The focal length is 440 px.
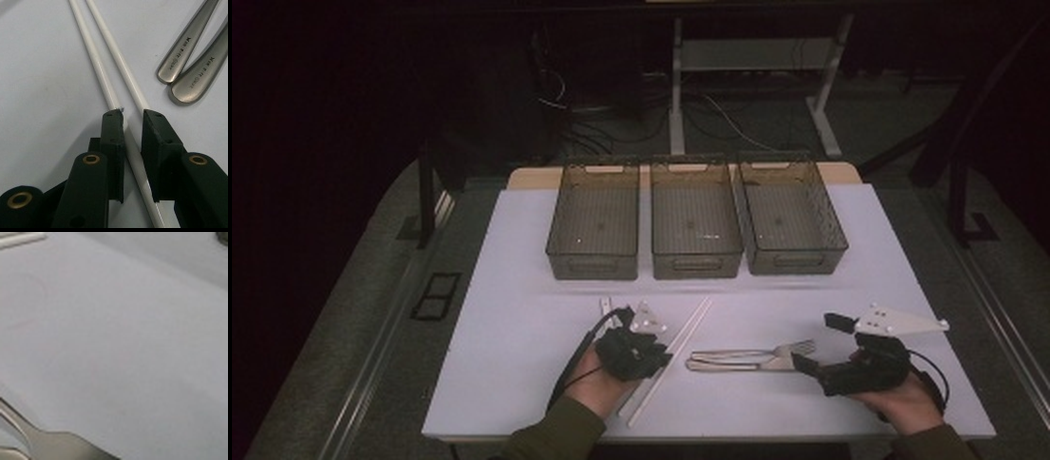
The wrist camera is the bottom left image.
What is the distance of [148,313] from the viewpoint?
20.9 cm

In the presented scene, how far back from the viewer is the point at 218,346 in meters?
0.197

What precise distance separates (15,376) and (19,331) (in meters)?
0.026

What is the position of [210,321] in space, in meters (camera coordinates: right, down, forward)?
(0.042, -0.011, 0.206)

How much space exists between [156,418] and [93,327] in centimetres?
5.3

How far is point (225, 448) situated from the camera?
0.166 meters

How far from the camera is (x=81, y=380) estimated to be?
0.184 meters

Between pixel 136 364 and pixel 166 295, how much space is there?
45 mm

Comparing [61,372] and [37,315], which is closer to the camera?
[61,372]

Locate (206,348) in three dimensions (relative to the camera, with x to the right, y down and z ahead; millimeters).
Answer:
(38, 1, 197)

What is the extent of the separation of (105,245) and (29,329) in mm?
72

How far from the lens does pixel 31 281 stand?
0.224m

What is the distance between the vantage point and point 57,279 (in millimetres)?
225

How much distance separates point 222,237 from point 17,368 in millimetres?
131

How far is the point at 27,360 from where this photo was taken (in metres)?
0.190

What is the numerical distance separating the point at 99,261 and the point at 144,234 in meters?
0.032

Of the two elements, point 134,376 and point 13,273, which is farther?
point 13,273

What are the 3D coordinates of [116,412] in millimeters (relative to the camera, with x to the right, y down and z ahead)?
(0, 26, 175)

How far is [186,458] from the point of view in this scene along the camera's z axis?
16.3cm

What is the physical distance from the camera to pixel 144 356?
19.3cm
